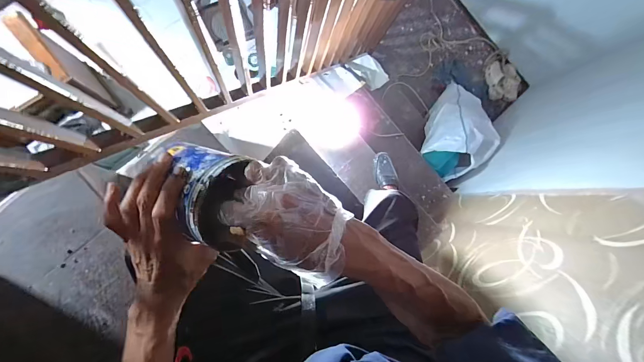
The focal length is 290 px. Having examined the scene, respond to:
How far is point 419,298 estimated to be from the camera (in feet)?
1.056

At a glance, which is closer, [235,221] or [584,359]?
[235,221]

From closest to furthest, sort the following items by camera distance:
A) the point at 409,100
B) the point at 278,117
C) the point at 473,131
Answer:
the point at 278,117 → the point at 473,131 → the point at 409,100

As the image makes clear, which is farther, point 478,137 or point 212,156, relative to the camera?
point 478,137

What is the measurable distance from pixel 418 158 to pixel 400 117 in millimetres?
488

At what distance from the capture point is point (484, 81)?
205.8cm

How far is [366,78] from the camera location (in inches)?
58.96

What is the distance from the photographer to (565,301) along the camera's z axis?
610mm

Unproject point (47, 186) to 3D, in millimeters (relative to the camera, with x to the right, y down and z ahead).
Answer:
(-497, 11, 529)

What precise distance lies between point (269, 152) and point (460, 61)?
1714 mm

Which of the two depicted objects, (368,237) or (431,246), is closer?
(368,237)

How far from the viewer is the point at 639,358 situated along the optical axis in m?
0.464

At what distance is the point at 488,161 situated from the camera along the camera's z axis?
4.878 ft

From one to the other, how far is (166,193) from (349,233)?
19.3 cm

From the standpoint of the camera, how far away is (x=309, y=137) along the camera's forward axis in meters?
1.225

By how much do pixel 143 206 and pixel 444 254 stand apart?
1083 mm

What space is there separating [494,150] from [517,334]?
57.60 inches

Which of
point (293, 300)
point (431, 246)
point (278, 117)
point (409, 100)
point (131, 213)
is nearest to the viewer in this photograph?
point (131, 213)

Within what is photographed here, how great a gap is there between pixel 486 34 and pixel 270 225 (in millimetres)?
2448

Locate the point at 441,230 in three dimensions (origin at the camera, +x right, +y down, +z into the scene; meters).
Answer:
(0.536, 0.221, 1.313)

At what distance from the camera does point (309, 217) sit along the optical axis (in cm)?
28.3

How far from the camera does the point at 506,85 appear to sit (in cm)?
201.0

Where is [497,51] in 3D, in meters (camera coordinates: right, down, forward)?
(1.225, -0.902, 2.040)
